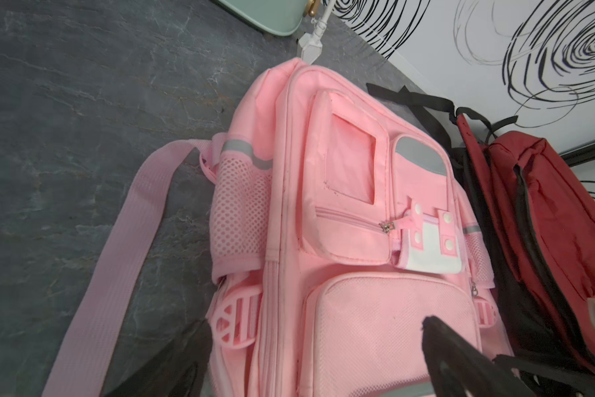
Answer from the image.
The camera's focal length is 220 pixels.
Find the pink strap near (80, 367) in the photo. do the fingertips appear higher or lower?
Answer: higher
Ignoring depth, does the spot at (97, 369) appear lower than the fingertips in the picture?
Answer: yes
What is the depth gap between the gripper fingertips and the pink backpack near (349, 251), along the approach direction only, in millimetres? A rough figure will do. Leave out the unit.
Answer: 90
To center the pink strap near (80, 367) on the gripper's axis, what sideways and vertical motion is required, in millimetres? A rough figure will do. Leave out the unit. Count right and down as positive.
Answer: -145, 59
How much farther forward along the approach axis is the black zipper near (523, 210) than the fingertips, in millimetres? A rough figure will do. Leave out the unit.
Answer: 215
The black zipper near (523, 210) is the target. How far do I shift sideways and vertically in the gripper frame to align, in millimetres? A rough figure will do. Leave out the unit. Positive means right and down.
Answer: 299, 66
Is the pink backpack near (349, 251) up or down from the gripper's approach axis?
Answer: down
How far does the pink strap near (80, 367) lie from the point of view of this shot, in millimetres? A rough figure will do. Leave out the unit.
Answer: 135
